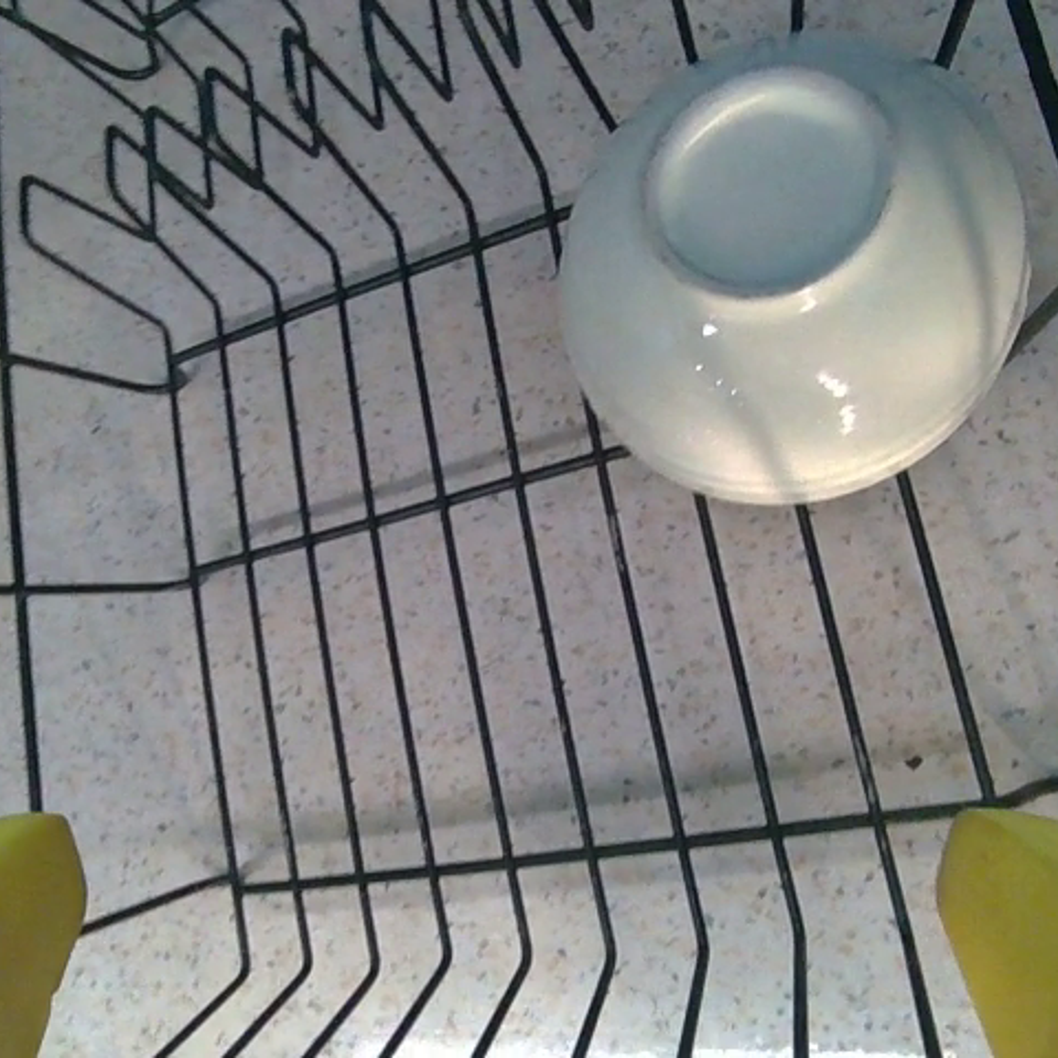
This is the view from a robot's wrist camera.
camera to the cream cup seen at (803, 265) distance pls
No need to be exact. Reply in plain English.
From the lens, the cream cup seen at (803, 265) is about 17cm away.
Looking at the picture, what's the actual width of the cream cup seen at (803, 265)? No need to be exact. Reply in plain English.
To grasp the cream cup seen at (803, 265), the gripper must open about 10cm.
